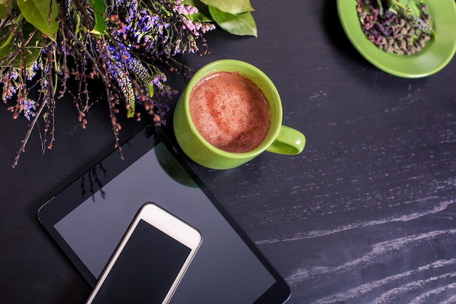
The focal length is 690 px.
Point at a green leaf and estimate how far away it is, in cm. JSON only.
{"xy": [234, 22], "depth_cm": 65.4}
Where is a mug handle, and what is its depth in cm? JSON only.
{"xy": [288, 141], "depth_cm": 58.9}
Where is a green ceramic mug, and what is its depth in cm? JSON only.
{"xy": [222, 157], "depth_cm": 56.6}
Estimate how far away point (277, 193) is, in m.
0.656
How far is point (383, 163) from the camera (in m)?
0.687
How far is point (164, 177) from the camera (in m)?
0.627
